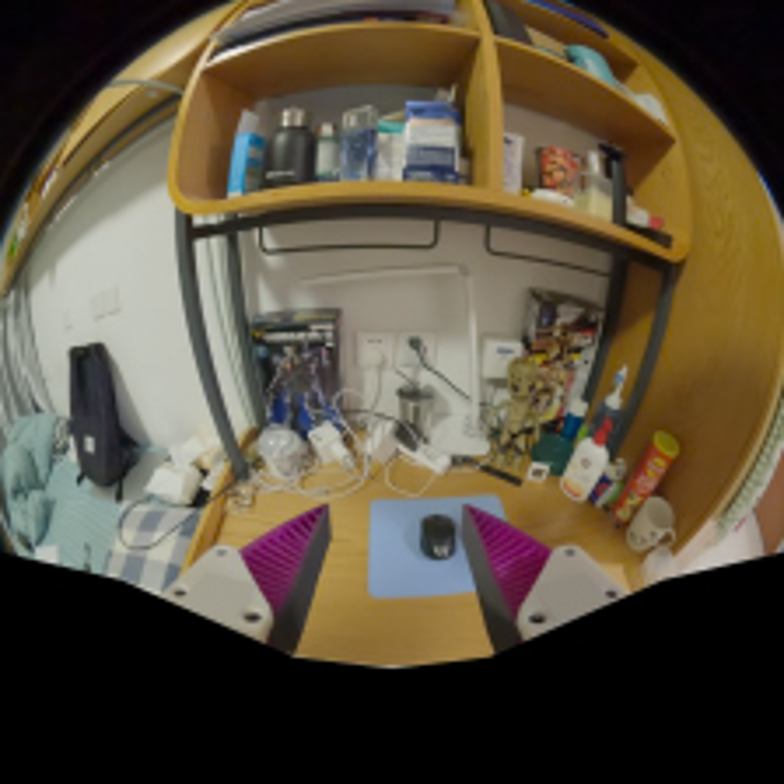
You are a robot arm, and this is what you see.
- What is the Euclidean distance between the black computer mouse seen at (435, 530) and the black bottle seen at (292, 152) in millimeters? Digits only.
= 611
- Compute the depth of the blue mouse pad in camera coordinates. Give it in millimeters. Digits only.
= 458
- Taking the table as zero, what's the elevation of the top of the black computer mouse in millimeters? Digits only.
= 52
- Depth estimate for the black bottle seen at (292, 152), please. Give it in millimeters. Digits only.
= 289
